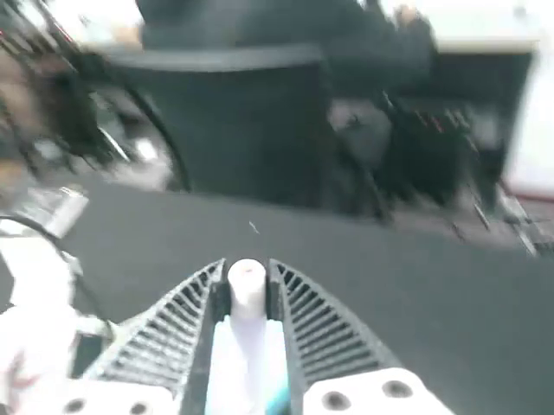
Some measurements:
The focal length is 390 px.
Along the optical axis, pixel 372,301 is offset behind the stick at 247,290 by 0.282 m.
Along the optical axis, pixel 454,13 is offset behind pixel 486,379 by 1.216 m.
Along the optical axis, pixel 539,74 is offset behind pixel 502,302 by 1.063 m.
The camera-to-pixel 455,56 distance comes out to 1.386 m.
